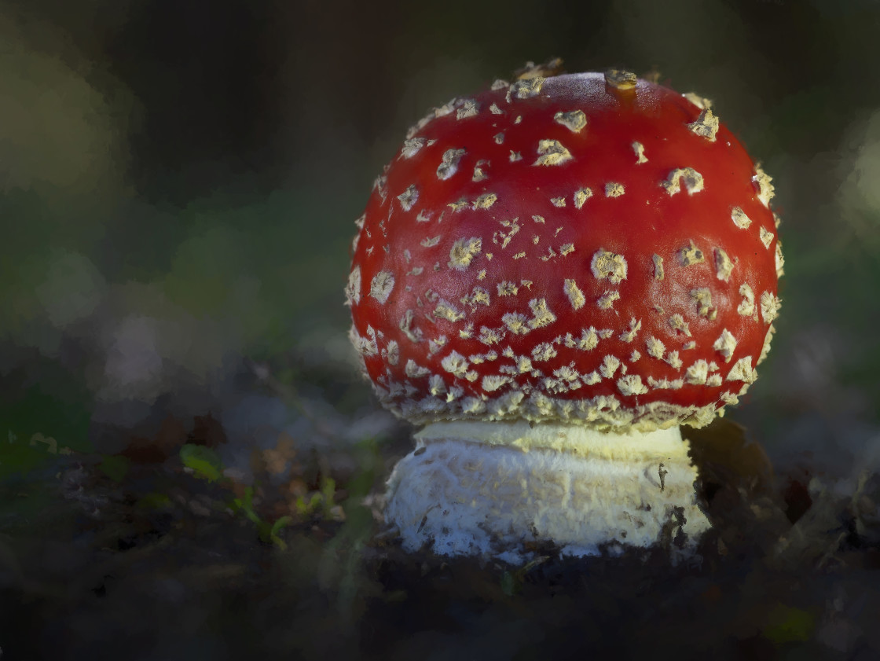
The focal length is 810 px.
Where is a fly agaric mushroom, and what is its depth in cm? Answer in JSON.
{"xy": [561, 310], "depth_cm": 10.8}
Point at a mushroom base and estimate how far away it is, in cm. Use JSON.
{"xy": [544, 490], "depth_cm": 12.0}
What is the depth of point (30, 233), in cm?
14.0
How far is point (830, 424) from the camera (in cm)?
16.6
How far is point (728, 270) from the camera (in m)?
0.112
